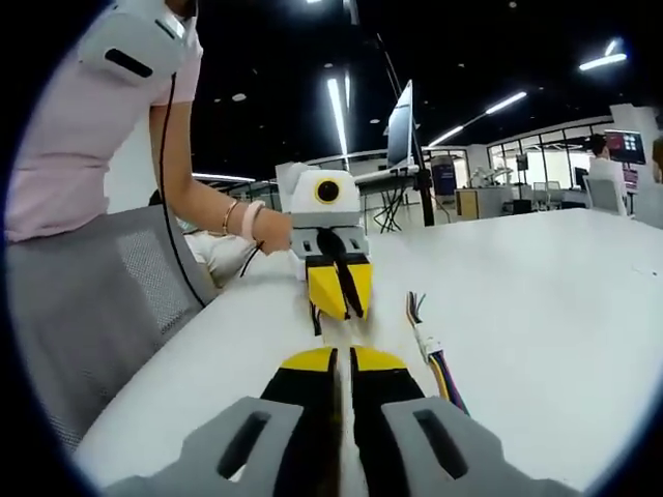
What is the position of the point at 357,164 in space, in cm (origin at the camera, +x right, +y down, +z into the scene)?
(52.1, -244.7, 568.2)

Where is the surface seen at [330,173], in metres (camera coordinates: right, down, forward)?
(-0.009, -0.086, 0.226)

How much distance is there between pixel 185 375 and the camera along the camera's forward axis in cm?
11.8

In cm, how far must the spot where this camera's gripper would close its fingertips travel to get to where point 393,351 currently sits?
2.6

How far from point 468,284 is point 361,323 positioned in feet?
0.398

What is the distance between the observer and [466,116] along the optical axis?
12.043 ft

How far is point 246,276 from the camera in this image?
1.174ft

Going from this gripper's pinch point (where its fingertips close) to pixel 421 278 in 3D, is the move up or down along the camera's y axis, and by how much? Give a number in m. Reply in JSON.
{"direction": "up", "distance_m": 0.027}

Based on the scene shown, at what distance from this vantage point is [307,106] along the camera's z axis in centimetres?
299.2

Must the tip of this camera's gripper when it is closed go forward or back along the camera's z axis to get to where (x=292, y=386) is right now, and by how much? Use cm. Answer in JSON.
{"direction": "back", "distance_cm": 5.8}

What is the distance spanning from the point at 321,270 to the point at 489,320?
5.48 inches

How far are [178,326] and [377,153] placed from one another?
5883 mm

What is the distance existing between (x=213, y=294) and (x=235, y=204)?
0.143m

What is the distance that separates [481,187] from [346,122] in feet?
10.524

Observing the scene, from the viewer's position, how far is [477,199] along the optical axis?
3.975 meters

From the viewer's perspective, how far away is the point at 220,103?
218.2cm

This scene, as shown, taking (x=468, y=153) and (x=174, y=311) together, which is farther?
(x=468, y=153)

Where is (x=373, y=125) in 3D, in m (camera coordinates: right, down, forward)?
(0.770, -2.845, 4.277)

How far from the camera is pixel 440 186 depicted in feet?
16.227

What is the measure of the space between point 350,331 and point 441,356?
0.075 metres

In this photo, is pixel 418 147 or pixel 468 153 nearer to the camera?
pixel 418 147

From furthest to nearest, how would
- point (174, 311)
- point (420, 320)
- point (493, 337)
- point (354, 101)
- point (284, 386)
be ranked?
point (354, 101) → point (174, 311) → point (420, 320) → point (493, 337) → point (284, 386)

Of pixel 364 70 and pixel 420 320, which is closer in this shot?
pixel 420 320

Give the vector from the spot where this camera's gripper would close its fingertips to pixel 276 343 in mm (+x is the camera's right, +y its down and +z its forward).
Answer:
(-61, 17, 32)

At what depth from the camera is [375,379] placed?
2.93 inches

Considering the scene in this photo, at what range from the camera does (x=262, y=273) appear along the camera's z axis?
1.184ft

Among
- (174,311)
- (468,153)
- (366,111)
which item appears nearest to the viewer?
(174,311)
